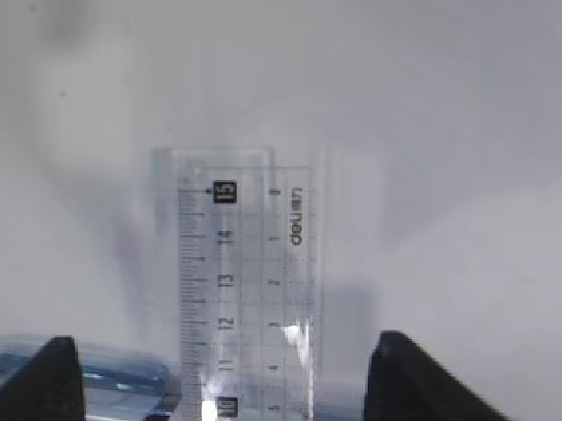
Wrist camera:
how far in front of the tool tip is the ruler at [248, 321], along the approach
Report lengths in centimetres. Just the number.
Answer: 2.8
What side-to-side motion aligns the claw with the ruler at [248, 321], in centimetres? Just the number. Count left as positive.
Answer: -0.7
